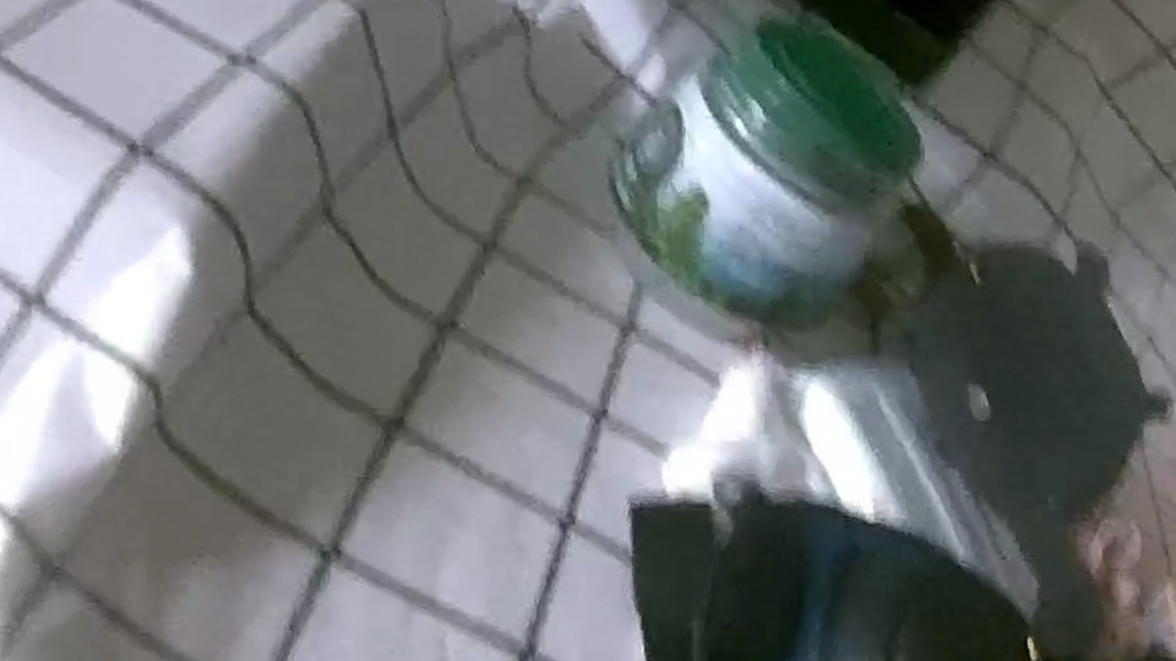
1. Is a finger opening of 5 centimetres too small for the green-lidded jar?
(1) No
(2) Yes
2
2. pick one, left or right: which side of the white checked cloth at (x=87, y=309) is the green-lidded jar on in the picture?
(1) right
(2) left
1
3. Camera-relative depth: does the green lid move closer or farther to get to the white checked cloth at (x=87, y=309)?
(1) farther
(2) closer
2
4. When the white checked cloth at (x=87, y=309) is moved to the green-lidded jar, is the motion up or down in the image?
(1) up
(2) down
1
5. Seen from the camera, does the white checked cloth at (x=87, y=309) appear farther or closer than the green-lidded jar?
(1) closer
(2) farther
1
6. Going by the photo, to move the white checked cloth at (x=87, y=309) to where the green lid is, would you go right or left?
(1) right
(2) left
1
